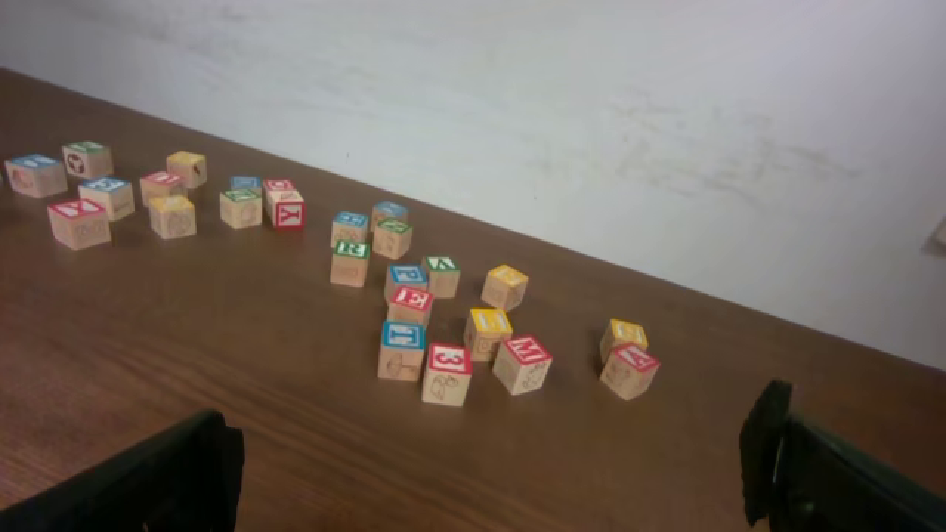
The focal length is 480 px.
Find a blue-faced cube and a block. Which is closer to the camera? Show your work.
Blue-faced cube: at (110, 191), depth ≈ 44.4 cm
Block: at (448, 368), depth ≈ 33.0 cm
Comparison: 33.0 < 44.4
Closer: block
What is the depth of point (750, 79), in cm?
49.8
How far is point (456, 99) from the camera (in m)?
0.591
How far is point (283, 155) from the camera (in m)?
0.696
